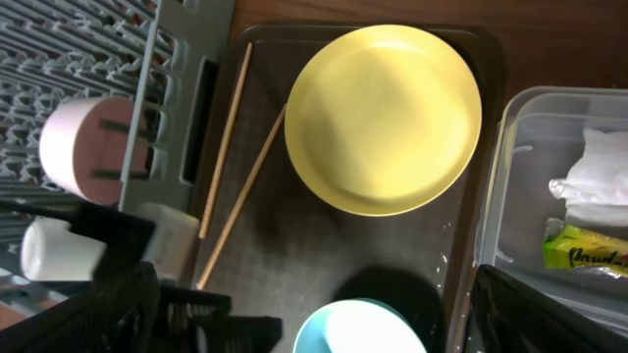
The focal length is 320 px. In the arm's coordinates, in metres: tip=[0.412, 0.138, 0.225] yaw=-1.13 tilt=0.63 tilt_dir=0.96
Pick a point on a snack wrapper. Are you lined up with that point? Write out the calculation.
Snack wrapper: pixel (579, 249)
Going straight down, the gripper lands at: (392, 235)
Gap right in the image ~ 0.144 m
Gap up in the image ~ -0.005 m
Image right, in the arm's axes = (cos(yaw), sin(yaw)) = (cos(-1.13), sin(-1.13)) = (0.427, -0.904)
Image up, in the arm's axes = (-sin(yaw), cos(yaw)) = (0.904, 0.427)
Move = gap right * image right + gap up * image up = 0.144 * (0.427, -0.904) + (-0.005) * (0.904, 0.427) = (0.057, -0.132) m
New position = tip + move = (0.412, 0.138) + (0.057, -0.132) = (0.469, 0.006) m
Distance to move = sqrt(0.057**2 + (-0.132)**2) = 0.144 m
Lined up (within 0.02 m)? 0.144 >= 0.02, so no
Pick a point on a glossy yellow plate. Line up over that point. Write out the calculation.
Glossy yellow plate: pixel (385, 111)
Going straight down, the gripper lands at: (392, 235)
Gap right in the image ~ -0.004 m
Gap up in the image ~ 0.125 m
Image right, in the arm's axes = (cos(yaw), sin(yaw)) = (cos(-1.13), sin(-1.13)) = (0.427, -0.904)
Image up, in the arm's axes = (-sin(yaw), cos(yaw)) = (0.904, 0.427)
Move = gap right * image right + gap up * image up = -0.004 * (0.427, -0.904) + 0.125 * (0.904, 0.427) = (0.111, 0.057) m
New position = tip + move = (0.412, 0.138) + (0.111, 0.057) = (0.523, 0.195) m
Distance to move = sqrt(0.111**2 + 0.057**2) = 0.125 m
Lined up before moving (within 0.02 m)? 0.125 >= 0.02, so no
